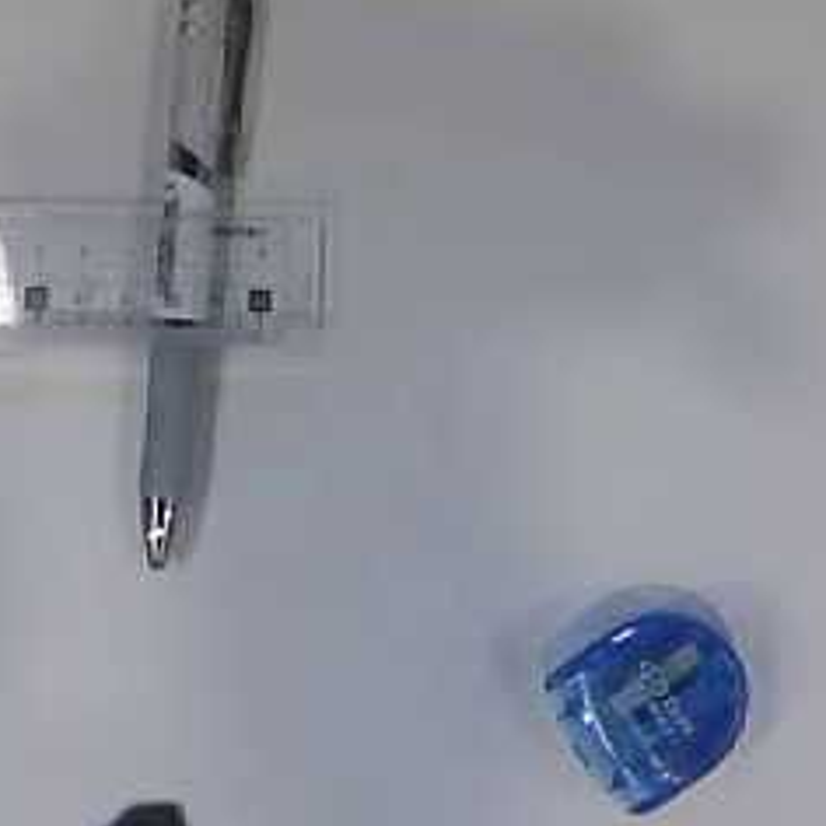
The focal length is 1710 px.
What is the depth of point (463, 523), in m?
0.384
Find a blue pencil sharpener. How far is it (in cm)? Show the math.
Position in the image: (649, 701)
Endpoints: (578, 756), (735, 651)
Size in the image = √((735 - 578)² + (756 - 651)²) = 189 px
Real size ≈ 4.0 cm
Depth = focal length × real size / size in the image = 1710 × 4.0 / 189 = 36.2 cm
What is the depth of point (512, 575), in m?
0.382
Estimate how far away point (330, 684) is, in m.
0.384
